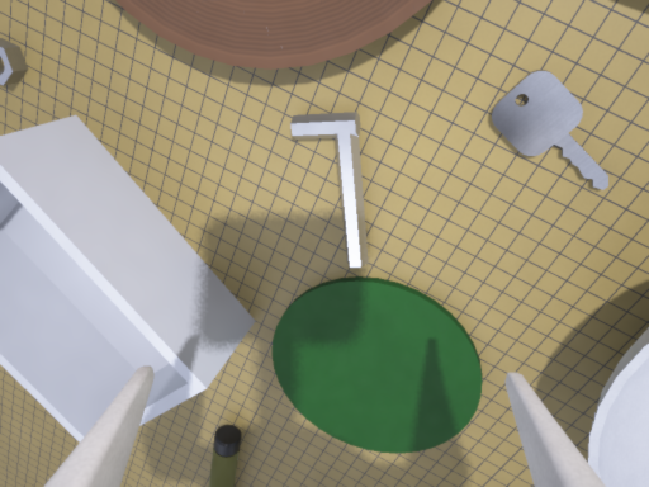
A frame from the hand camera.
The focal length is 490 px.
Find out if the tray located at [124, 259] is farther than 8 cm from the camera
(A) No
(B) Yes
(B)
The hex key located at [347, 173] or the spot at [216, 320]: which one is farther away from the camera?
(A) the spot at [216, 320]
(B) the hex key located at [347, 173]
(A)
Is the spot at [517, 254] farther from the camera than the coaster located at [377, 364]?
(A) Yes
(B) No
(B)
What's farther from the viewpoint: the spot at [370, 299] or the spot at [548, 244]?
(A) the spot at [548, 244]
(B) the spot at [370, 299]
(B)
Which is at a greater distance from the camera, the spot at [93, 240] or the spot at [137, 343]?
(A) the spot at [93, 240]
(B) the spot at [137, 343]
(B)
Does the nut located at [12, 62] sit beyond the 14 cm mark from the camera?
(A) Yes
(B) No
(A)
